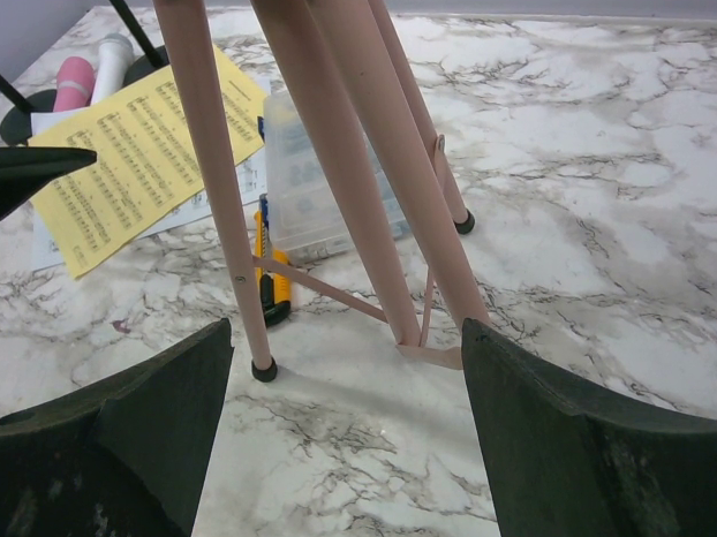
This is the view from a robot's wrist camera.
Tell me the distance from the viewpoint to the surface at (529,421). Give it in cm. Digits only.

8.7

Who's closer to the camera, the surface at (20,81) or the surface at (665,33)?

surface at (665,33)

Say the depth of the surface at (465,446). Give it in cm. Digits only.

30.7

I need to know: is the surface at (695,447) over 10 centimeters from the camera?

No

